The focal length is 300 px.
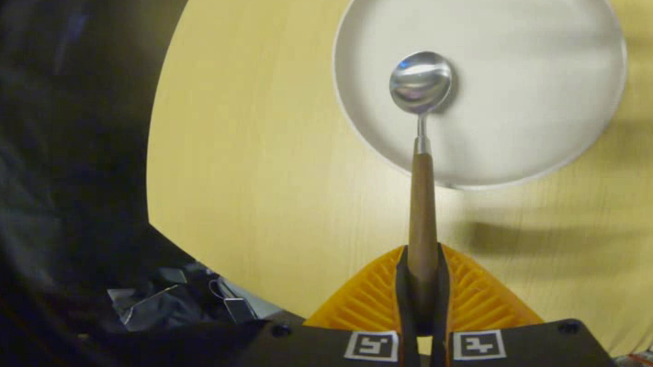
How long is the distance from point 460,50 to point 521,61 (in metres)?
0.046

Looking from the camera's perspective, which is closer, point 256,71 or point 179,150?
point 256,71

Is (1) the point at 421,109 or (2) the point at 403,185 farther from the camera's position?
(2) the point at 403,185

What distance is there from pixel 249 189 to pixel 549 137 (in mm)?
276

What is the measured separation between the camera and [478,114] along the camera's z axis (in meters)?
0.179

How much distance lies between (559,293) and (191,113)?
0.457 m

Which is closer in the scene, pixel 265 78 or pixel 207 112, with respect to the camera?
pixel 265 78

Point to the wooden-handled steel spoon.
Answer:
(420, 144)

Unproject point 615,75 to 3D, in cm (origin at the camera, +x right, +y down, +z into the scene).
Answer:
(17.2, -7.2, 10.8)

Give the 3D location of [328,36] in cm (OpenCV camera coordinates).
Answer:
(-0.7, -15.3, 25.0)

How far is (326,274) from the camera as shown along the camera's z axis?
26.4cm

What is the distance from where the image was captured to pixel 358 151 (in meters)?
0.237

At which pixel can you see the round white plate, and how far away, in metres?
(530, 27), 0.149 metres

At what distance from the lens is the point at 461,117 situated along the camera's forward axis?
18.6 centimetres

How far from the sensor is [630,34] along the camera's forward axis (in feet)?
0.350

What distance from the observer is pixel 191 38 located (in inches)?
15.83

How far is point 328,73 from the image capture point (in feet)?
0.821

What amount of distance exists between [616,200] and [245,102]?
1.156ft

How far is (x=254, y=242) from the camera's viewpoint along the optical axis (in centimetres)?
31.2
